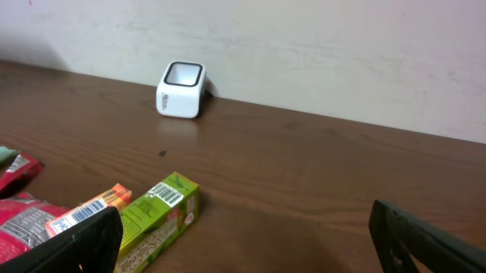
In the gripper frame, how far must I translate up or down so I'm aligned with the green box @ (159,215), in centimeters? 9.0 cm down
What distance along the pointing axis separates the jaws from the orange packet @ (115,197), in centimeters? ~12.2 cm
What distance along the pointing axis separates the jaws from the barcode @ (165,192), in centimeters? ~13.1 cm
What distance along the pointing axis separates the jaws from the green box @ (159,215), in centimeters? ~10.3 cm
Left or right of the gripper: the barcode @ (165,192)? Left
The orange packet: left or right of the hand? Left
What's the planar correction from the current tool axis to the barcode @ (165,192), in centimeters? 7.7 cm to the left and 8.6 cm down
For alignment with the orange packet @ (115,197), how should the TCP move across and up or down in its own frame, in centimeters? 12.4 cm to the left and 8.5 cm down
